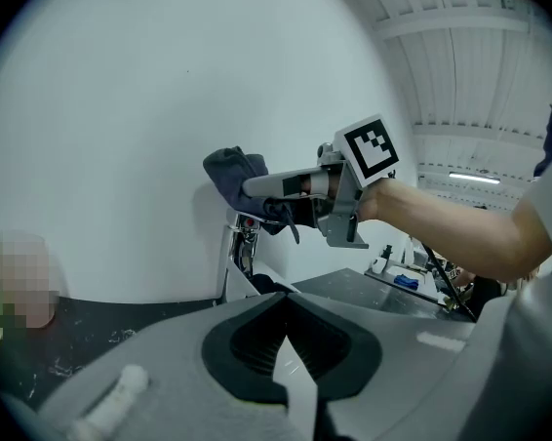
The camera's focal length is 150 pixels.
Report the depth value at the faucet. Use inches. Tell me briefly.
The faucet sits 7.5 in from the camera.
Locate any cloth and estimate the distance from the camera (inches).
column 233, row 176, 7.0 in
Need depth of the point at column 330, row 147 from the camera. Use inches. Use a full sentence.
From where the picture was taken, the point at column 330, row 147 is about 7.3 in away.
